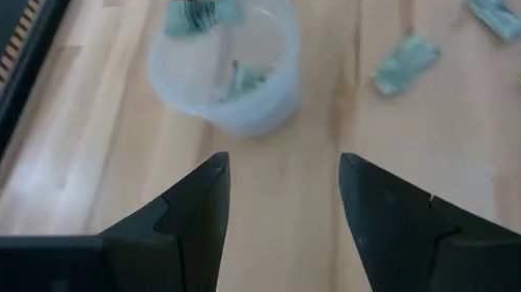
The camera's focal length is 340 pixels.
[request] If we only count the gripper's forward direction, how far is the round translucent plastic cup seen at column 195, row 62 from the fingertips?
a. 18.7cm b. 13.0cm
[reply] a
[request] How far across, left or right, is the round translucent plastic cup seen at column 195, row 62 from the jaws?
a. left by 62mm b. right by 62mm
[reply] a
